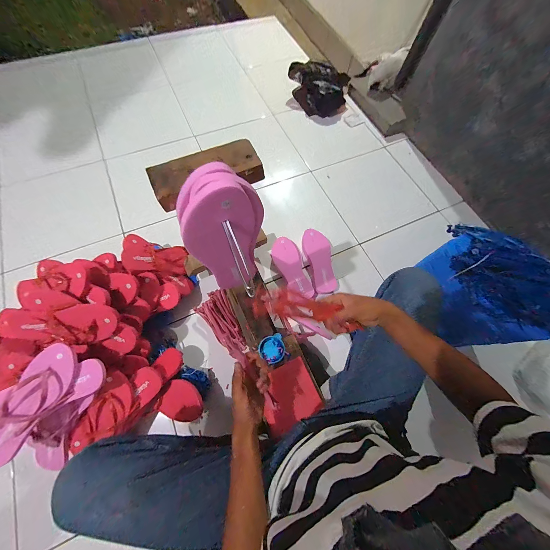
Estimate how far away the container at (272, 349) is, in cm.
65.1
